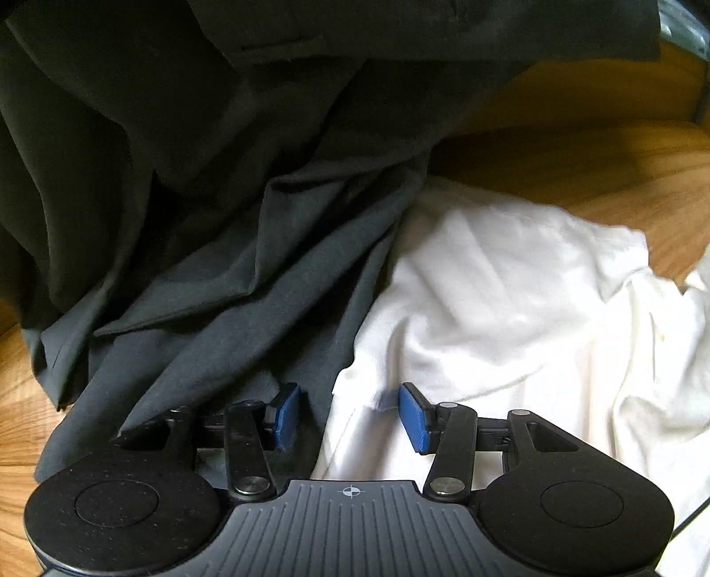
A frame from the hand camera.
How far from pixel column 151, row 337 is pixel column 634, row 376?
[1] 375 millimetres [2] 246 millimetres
[2]
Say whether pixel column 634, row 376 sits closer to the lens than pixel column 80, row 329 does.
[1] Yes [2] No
[1]
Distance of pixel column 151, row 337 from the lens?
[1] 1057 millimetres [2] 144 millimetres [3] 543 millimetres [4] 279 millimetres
[2]
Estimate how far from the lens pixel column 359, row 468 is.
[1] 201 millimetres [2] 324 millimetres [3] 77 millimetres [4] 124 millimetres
[4]
